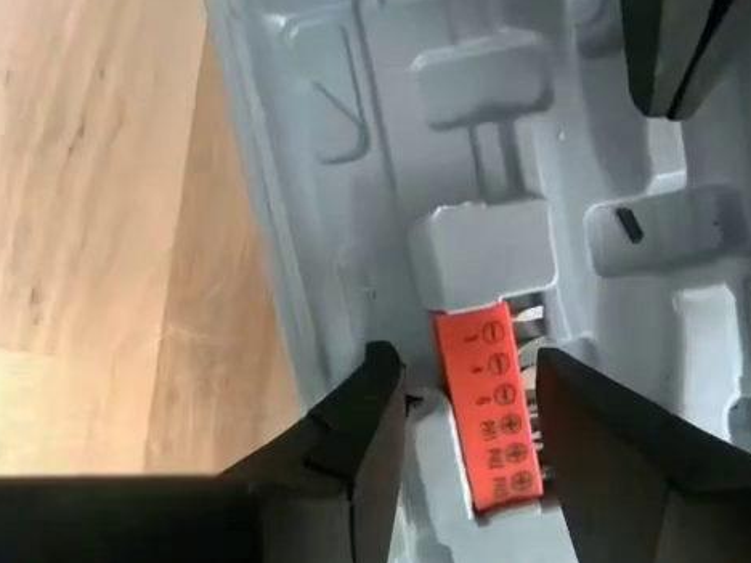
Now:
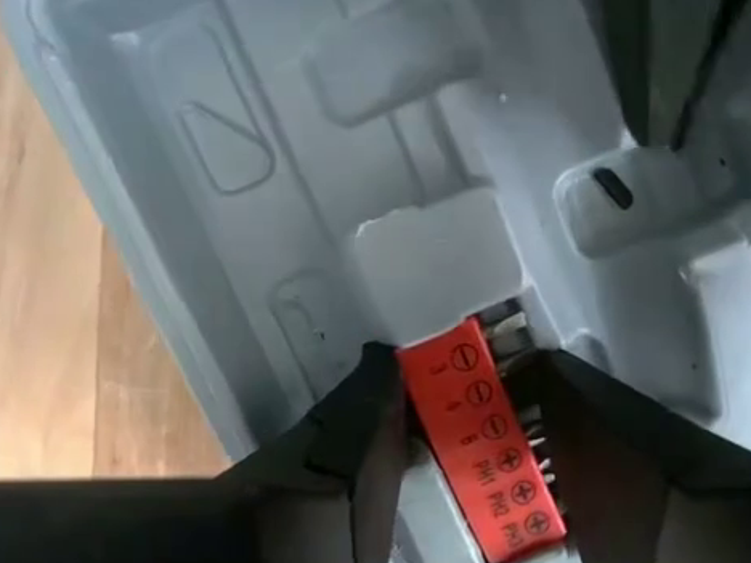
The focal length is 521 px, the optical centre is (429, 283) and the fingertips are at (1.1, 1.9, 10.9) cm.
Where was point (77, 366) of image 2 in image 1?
[147, 308]
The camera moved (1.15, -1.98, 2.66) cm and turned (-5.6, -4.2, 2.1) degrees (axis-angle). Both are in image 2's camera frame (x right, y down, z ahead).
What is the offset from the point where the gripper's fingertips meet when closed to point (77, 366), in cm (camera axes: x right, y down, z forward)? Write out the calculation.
Same point in image 1: (147, 308)
Lens distortion: small
Corrected for the turn = (147, 308) rotated by (5.6, 4.2, -2.1) degrees = (195, 266)
Shift in x = 195 - 77 = 118 px
Pixels from centre = 195 - 429 = -234 px
Depth = (focal length × move right - pixels from centre × move ahead) / shift = (521 × 1.15 - (-234) × 2.66) / 118 = (599.15 - (-622.44)) / 118 = 1221.59 / 118 = 10.4 cm
Right of the camera = (x - centre x) × depth / focal length = (77 - 429) × 10.4 / 521 = -7.0 cm
Down from the camera = (y - centre y) × depth / focal length = (366 - 283) × 10.4 / 521 = 1.7 cm
From the fingertips = (right, down, depth) - fingertips = (-7.0, 1.7, 10.4) - (1.1, 1.9, 10.9) = (-8.1, -0.2, -0.5) cm
If I closed now, would that point be between the fingertips? no
